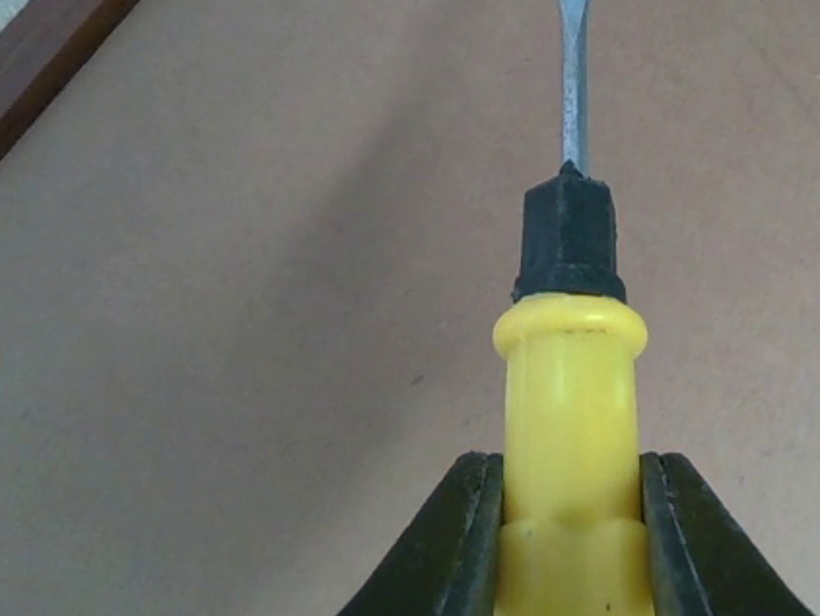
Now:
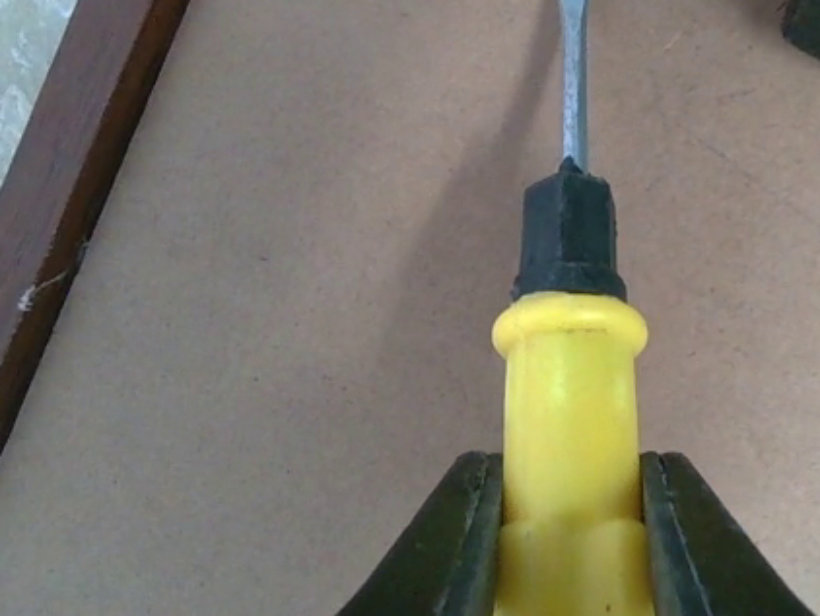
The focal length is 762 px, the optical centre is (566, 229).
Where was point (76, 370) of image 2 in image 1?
[63, 124]
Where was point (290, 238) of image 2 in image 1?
[266, 54]
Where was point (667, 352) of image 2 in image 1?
[530, 184]
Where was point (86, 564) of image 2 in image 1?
[31, 278]
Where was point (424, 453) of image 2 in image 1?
[333, 230]
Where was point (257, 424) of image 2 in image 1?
[205, 188]
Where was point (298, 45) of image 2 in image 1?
out of view
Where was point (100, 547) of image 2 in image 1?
[46, 265]
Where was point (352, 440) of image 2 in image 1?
[279, 211]
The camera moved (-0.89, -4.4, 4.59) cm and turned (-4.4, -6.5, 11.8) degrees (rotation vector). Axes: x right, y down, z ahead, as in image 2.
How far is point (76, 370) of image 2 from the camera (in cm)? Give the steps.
Match in image 1: (63, 124)
Lens distortion: small
Without the rotation = (63, 124) rotated by (4.4, 6.5, -11.8) degrees = (159, 164)
Parallax in y = 164 − 370 = -206 px
Pixels from centre = 164 − 229 = -65 px
Depth = (focal length × move down − pixels from centre × move ahead) / parallax = (762 × (-4.4) − (-65) × 4.59) / (-206) = (-3352.8 − (-298.35)) / (-206) = -3054.45 / (-206) = 14.8 cm
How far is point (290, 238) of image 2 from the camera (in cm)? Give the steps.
Match in image 1: (266, 54)
Lens distortion: small
Without the rotation = (266, 54) rotated by (4.4, 6.5, -11.8) degrees = (323, 55)
Parallax in y = 55 − 238 = -183 px
Pixels from centre = 55 − 229 = -174 px
Depth = (focal length × move down − pixels from centre × move ahead) / parallax = (762 × (-4.4) − (-174) × 4.59) / (-183) = (-3352.8 − (-798.66)) / (-183) = -2554.14 / (-183) = 14.0 cm
